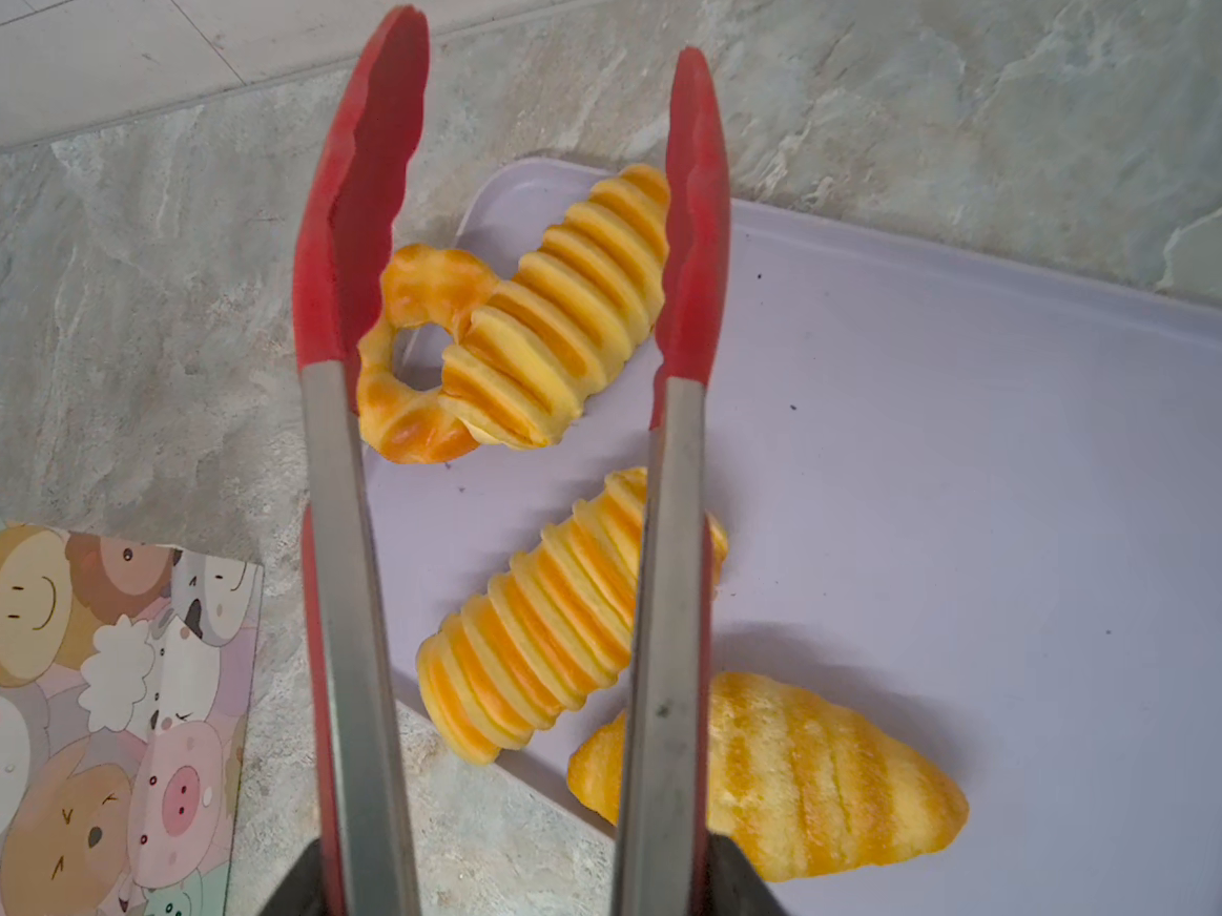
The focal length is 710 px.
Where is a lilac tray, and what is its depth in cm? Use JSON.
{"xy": [1054, 492], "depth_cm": 27.5}
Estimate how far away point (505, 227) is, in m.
0.385
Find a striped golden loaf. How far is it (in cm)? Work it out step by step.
Location: (536, 645)
Edge pixels: (510, 566), (612, 681)
Apparent span = sqrt((612 - 510)^2 + (681 - 566)^2) = 154 px
True span ≈ 6.1 cm
Depth = focal length * true span / apparent span = 710 * 6.1 / 154 = 28.1 cm
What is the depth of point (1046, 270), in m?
0.285
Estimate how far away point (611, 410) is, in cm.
34.5
